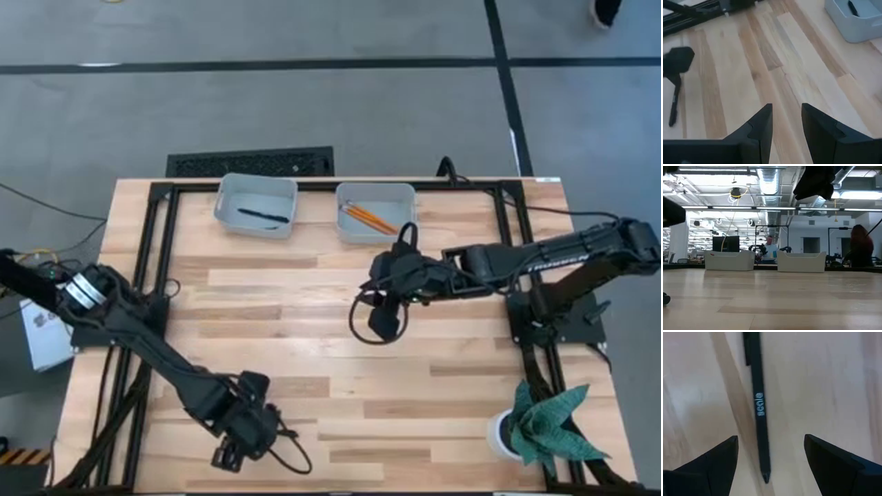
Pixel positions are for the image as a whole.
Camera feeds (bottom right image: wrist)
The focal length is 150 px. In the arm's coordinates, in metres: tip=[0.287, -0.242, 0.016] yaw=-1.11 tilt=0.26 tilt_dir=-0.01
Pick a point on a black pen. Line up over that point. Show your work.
Black pen: pixel (759, 407)
Spot straight below the gripper: (766, 435)
Offset right in the image ≈ -0.005 m
Offset up in the image ≈ 0.025 m
Image right, in the arm's axes = (cos(yaw), sin(yaw)) = (cos(-1.11), sin(-1.11)) = (0.445, -0.896)
Image up, in the arm's axes = (-sin(yaw), cos(yaw)) = (0.896, 0.445)
Move = offset right × image right + offset up × image up = -0.005 × (0.445, -0.896) + 0.025 × (0.896, 0.445) = (0.020, 0.016) m
New position = tip + move = (0.287, -0.242) + (0.020, 0.016) = (0.307, -0.226) m
Distance to move = √(0.020² + 0.016²) = 0.026 m
Lined up before the move (within 0.02 m)? 0.026 ≥ 0.02, so no
